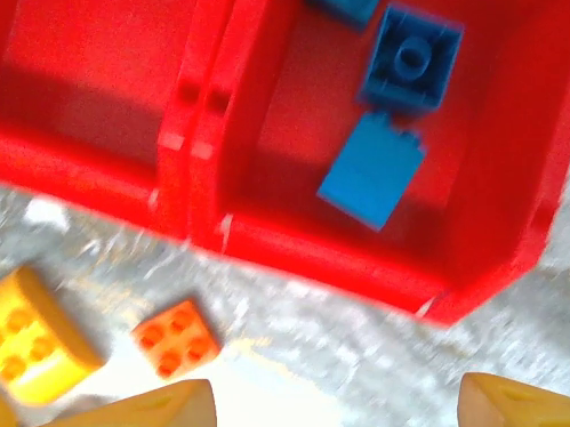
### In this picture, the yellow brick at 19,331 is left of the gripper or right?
I'm going with left.

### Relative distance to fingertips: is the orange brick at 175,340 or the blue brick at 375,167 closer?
Go with the blue brick.

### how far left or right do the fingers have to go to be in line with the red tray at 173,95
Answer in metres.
I'd say 0.050 meters left.

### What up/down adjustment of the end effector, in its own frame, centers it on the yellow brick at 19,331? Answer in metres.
Go 0.055 meters down.

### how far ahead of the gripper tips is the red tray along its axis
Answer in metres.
The red tray: 0.072 meters.

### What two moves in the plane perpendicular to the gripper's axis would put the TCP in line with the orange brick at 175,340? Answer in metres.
It's 0.077 meters left and 0.068 meters down.

